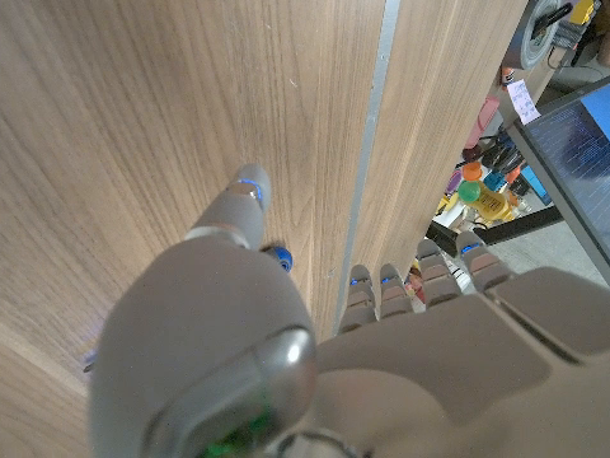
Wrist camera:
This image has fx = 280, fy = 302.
Which object has the greater depth, the spot at [168, 85] or the spot at [582, 270]? Answer: The spot at [582, 270]
Let me know how far beyond the spot at [42, 90] the spot at [234, 171] sits along the viewing direction. Answer: About 3.6 inches
The spot at [439, 48] closer than 6 inches to the lens? Write 1 for yes and 0 for no. Answer: 0
Say the depth of the spot at [298, 96]. Answer: About 9.7 inches
Would you say the spot at [155, 99] sits under 5 inches away from the camera? Write 1 for yes and 0 for no. Answer: 0
What is the true 3D distance from the spot at [234, 171] to the spot at [298, 96]? Answer: About 3.2 inches
